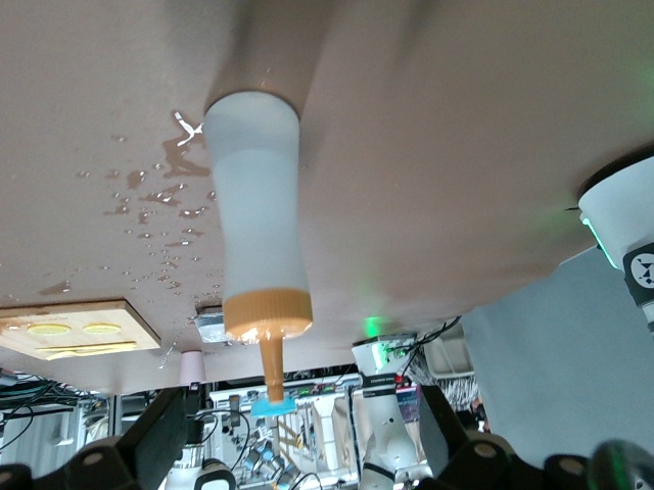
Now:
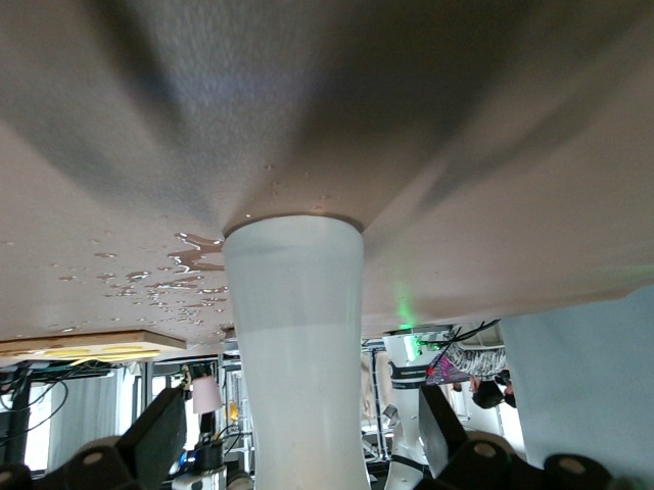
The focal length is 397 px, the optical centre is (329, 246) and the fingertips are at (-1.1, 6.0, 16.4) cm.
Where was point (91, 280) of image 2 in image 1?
[99, 180]
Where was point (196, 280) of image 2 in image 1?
[180, 191]
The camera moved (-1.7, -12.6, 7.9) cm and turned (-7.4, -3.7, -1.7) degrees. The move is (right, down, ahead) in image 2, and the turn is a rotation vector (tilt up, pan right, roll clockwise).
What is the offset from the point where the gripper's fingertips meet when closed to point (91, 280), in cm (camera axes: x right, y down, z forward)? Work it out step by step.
In image 1: (99, 180)
Lens distortion: small
Without the rotation = (99, 180) rotated by (7.4, 3.7, 1.7) degrees = (128, 123)
Parallax in y = 123 - 280 = -157 px
Pixels from centre = 123 - 246 = -123 px
Depth = (focal length × move down - pixels from centre × move ahead) / parallax = (397 × (-12.6) - (-123) × 7.9) / (-157) = (-5002.2 - (-971.7)) / (-157) = -4030.5 / (-157) = 25.7 cm
Right of the camera ≈ -15.6 cm
Down from the camera ≈ 2.2 cm
From the fingertips = (right, down, depth) - fingertips = (-15.6, 2.2, 25.7) - (-1.1, 6.0, 16.4) = (-14.5, -3.8, 9.3) cm
Between the fingers? no
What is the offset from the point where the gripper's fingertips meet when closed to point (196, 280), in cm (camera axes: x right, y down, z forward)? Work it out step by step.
In image 1: (180, 191)
Lens distortion: small
Without the rotation = (180, 191) rotated by (7.4, 3.7, 1.7) degrees = (207, 135)
Parallax in y = 135 - 280 = -145 px
Pixels from centre = 135 - 246 = -111 px
Depth = (focal length × move down - pixels from centre × move ahead) / parallax = (397 × (-12.6) - (-111) × 7.9) / (-145) = (-5002.2 - (-876.9)) / (-145) = -4125.3 / (-145) = 28.5 cm
Right of the camera = (x - centre x) × depth / focal length = (196 - 329) × 28.5 / 397 = -9.5 cm
Down from the camera = (y - centre y) × depth / focal length = (280 - 246) × 28.5 / 397 = 2.4 cm
From the fingertips = (right, down, depth) - fingertips = (-9.5, 2.4, 28.5) - (-1.1, 6.0, 16.4) = (-8.4, -3.6, 12.1) cm
Between the fingers? no
